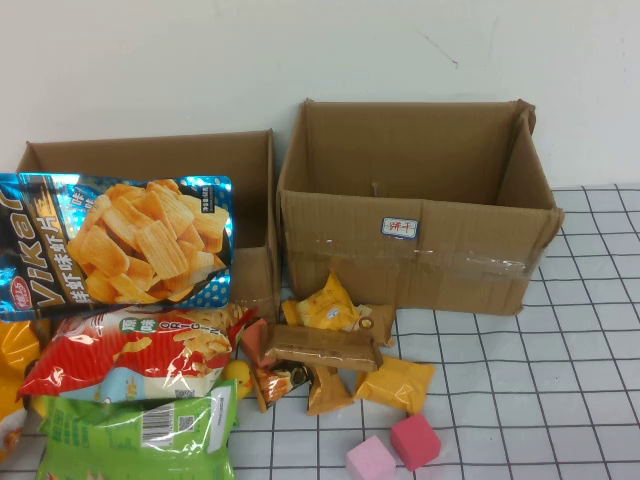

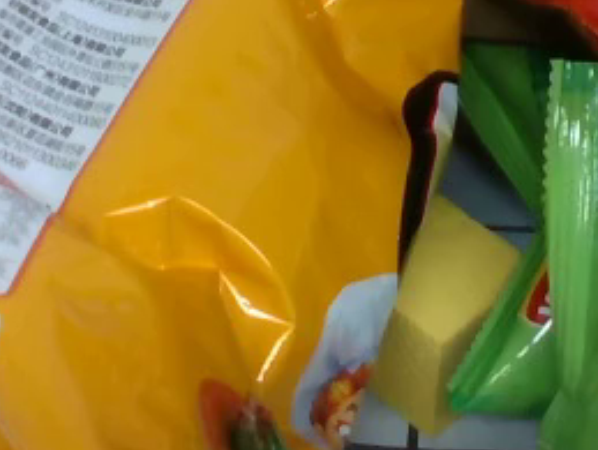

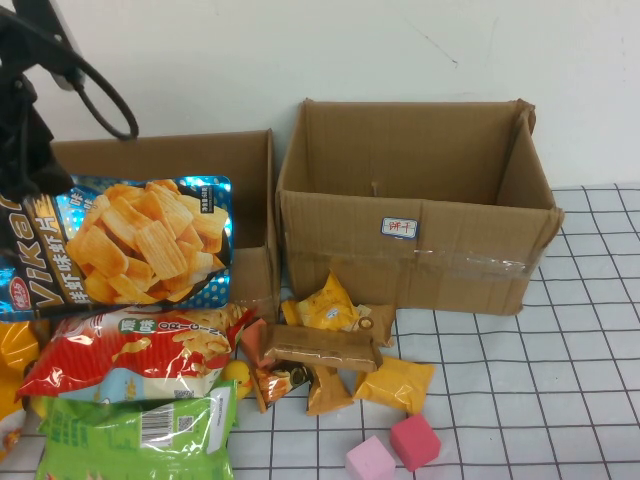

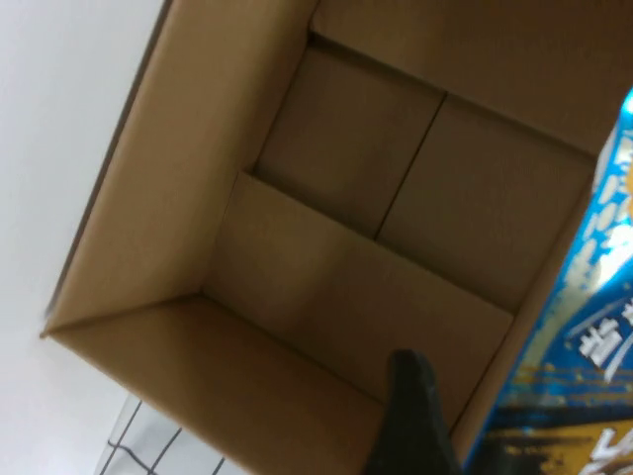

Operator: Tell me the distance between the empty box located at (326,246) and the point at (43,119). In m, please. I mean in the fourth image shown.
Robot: 0.185 metres
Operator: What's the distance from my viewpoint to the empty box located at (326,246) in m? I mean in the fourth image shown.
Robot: 0.388 metres
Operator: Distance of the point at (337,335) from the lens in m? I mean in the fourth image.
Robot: 0.392 metres
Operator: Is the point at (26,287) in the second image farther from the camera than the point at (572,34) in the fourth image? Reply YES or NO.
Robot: NO
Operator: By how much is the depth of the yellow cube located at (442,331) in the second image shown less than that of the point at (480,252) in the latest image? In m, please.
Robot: 0.048 metres
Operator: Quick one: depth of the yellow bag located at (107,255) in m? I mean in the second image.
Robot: 0.233 metres
